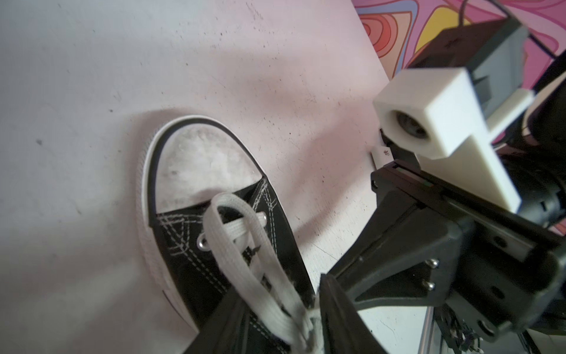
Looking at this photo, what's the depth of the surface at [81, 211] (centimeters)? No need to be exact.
10 centimeters

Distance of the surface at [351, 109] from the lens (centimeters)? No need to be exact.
34 centimeters

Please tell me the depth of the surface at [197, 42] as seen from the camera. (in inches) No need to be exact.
7 inches

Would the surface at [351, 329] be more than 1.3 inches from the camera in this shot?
yes

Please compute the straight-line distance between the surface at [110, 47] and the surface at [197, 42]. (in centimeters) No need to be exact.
7 centimeters

